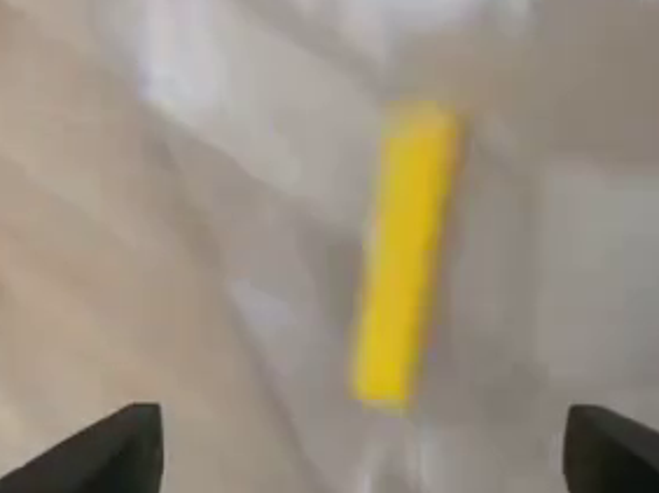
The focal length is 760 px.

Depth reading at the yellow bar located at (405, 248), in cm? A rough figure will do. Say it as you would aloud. Twenty-one centimetres.
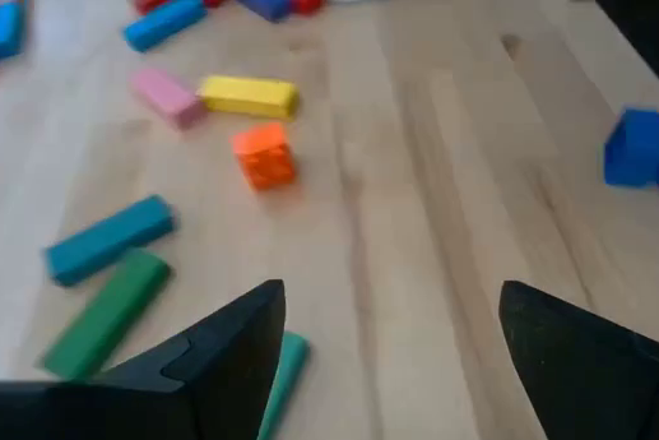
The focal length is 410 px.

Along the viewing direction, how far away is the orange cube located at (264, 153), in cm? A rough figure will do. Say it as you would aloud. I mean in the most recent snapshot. Twenty-five centimetres.
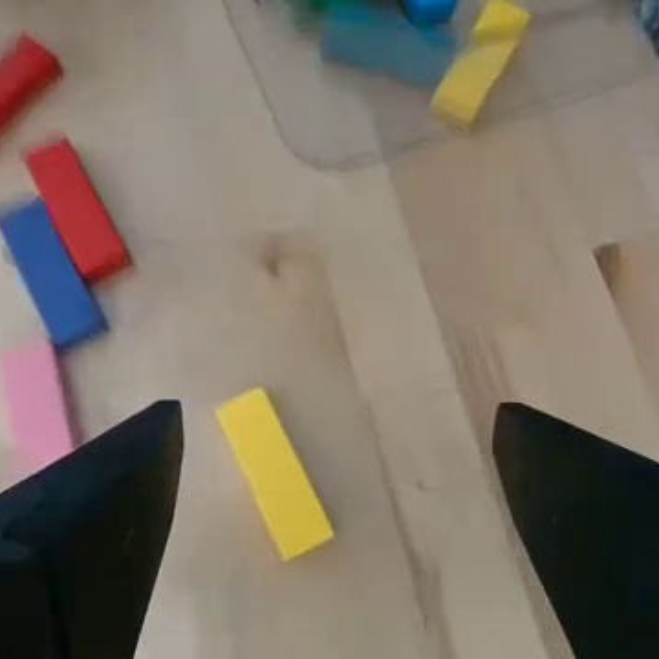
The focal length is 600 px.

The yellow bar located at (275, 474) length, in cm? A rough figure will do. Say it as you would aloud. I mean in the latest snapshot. Seven centimetres.
